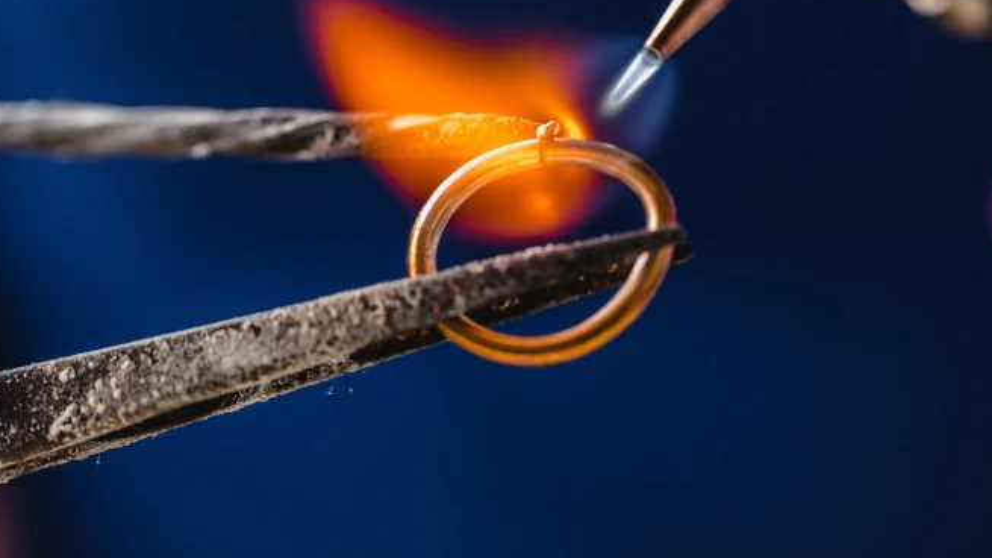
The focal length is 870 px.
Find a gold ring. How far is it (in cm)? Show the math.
Location: (518, 164)
Edge pixels: (412, 273), (676, 222)
Size in pixels = sqrt((676 - 412)^2 + (273 - 222)^2) = 269 px
True size: about 2.3 cm
Depth = focal length * true size / size in pixels = 870 * 2.3 / 269 = 7.4 cm
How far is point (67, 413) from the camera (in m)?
0.073
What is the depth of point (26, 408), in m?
0.073
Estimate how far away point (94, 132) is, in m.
0.056
